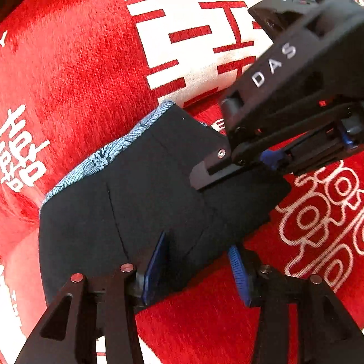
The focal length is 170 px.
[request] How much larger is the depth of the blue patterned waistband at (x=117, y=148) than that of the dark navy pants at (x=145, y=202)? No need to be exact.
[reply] about 5 centimeters
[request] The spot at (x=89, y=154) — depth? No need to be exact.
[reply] about 24 centimeters
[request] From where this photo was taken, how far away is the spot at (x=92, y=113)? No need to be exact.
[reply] about 21 centimeters
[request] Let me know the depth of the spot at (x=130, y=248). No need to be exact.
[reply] about 14 centimeters
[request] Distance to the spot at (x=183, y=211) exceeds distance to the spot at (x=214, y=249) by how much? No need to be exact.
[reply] about 2 centimeters
